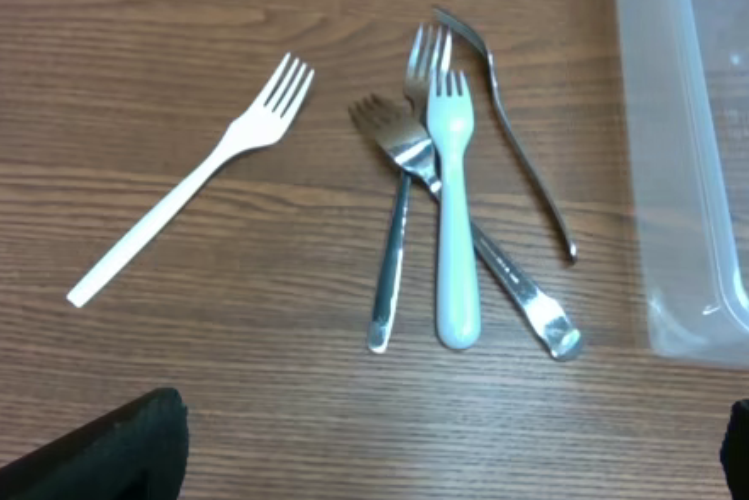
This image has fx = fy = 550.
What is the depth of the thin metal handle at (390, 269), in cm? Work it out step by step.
Physical size ≈ 9.7 cm
Endpoints: (376, 352), (407, 175)
Apparent size = sqrt((407 - 376)^2 + (352 - 175)^2) = 180 px
Depth = focal length * physical size / apparent size = 550 * 9.7 / 180 = 29.6 cm
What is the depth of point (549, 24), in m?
0.373
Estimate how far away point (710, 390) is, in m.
0.281
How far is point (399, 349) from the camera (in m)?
0.273
